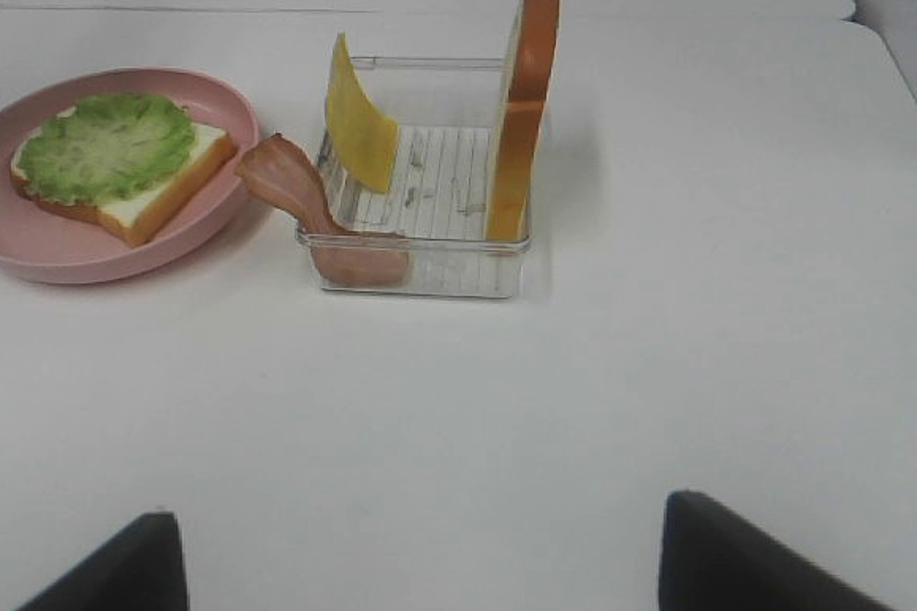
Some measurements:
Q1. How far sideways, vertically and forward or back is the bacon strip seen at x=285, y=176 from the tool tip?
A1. The fingertips need to go 2.5 inches left, 0.2 inches up and 13.7 inches forward.

